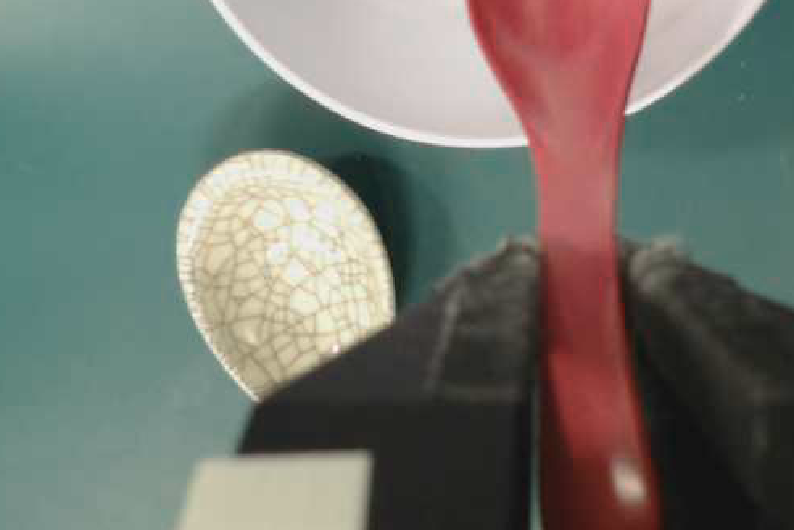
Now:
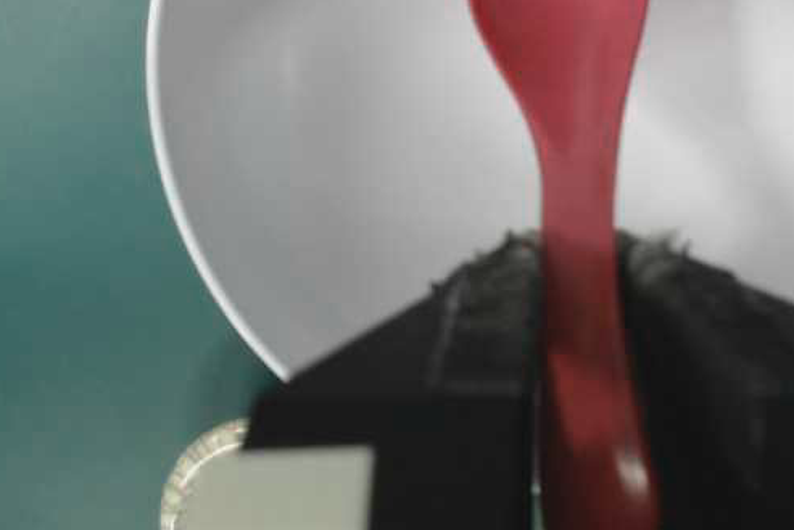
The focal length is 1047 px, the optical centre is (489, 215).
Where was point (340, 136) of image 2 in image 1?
out of view
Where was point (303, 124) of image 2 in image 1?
out of view
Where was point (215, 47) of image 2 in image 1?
out of view
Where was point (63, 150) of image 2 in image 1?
out of view
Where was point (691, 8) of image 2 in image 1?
out of view
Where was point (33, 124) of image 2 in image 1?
out of view
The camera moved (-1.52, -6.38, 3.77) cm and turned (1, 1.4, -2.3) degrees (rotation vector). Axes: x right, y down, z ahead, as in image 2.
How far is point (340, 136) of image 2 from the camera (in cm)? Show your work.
Same point in image 1: out of view, so can't triangulate
Estimated depth ≈ 23.1 cm
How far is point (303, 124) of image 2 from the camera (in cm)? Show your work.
Same point in image 1: out of view, so can't triangulate
Estimated depth ≈ 22.3 cm
